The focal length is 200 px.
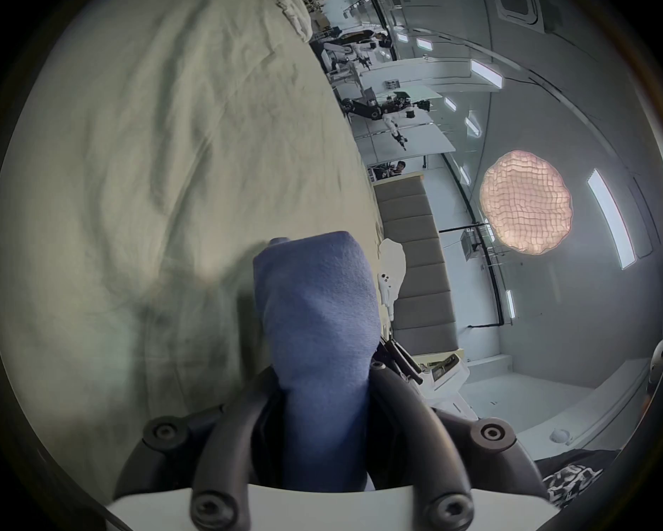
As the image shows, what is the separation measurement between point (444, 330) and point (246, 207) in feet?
3.43

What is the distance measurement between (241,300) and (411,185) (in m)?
1.35

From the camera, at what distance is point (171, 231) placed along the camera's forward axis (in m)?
0.07

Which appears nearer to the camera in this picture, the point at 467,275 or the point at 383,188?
the point at 383,188

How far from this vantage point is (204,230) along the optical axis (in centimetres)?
9.0

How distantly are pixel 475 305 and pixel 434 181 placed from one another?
4.86 meters

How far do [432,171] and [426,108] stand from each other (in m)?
6.02

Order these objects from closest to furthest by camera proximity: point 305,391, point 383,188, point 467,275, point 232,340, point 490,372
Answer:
point 305,391, point 232,340, point 383,188, point 490,372, point 467,275

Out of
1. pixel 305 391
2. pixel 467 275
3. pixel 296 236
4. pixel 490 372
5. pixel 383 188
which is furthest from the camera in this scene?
pixel 467 275

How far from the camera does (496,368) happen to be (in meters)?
4.22

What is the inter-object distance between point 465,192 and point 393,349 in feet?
26.43

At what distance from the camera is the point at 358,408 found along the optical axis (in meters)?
0.07

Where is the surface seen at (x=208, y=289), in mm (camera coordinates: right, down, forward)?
(-62, 12, 89)

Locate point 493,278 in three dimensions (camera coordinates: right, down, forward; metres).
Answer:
(5.126, 0.412, 4.975)

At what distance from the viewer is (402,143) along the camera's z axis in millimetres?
2328

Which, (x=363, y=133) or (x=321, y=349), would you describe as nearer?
(x=321, y=349)

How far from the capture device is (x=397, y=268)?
36.20 inches

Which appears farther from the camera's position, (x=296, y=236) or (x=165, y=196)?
(x=296, y=236)

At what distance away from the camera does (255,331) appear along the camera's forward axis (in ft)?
0.39

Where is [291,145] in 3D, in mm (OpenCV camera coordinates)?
(-46, -139, 202)

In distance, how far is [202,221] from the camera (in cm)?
8.9

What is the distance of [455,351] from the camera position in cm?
79.9

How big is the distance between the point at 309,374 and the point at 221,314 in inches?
2.40
